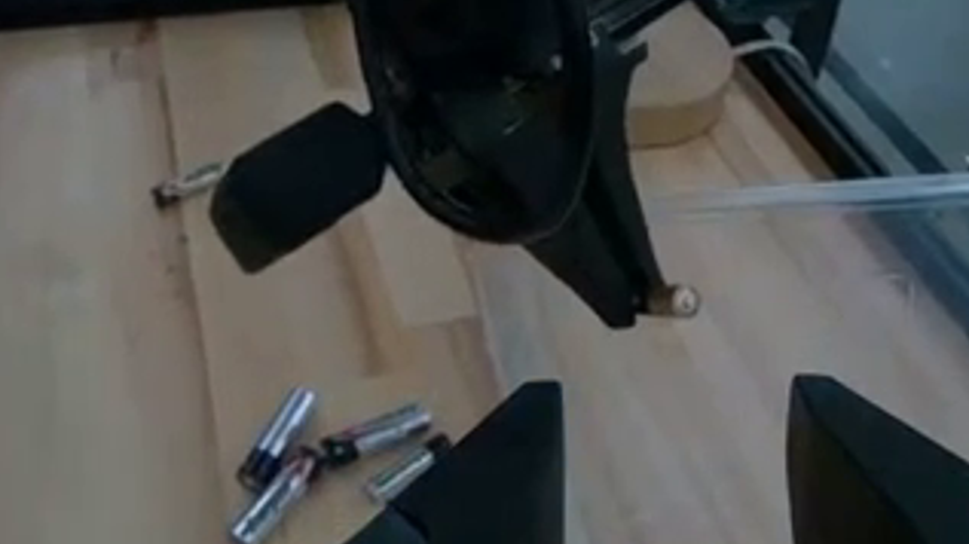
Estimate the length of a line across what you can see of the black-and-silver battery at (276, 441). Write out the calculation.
Physical size ~ 4.9 cm
Opposite edges: (247, 488), (307, 392)
Apparent size = sqrt((307 - 247)**2 + (488 - 392)**2) = 113 px
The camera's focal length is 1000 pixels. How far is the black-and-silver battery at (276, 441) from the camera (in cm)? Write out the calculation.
Depth = focal length * physical size / apparent size = 1000 * 4.9 / 113 = 43.4 cm
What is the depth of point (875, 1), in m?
2.617
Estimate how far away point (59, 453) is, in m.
0.424
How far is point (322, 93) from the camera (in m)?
0.629
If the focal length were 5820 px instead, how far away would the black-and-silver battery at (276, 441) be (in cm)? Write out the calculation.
Depth = focal length * physical size / apparent size = 5820 * 4.9 / 113 = 252.4 cm
